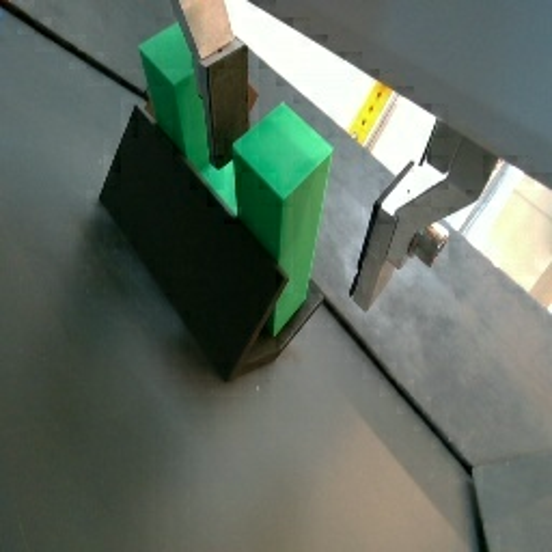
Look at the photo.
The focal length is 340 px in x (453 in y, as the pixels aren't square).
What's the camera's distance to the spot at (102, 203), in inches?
Roughly 7.9 inches.
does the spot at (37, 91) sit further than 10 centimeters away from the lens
yep
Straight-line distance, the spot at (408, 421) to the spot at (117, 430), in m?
0.268 meters or so.
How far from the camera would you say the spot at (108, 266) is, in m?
The camera is 0.164 meters from the spot at (108, 266).
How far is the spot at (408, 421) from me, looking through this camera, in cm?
Maybe 30.2 centimeters.
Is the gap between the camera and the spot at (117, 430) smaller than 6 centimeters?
nope
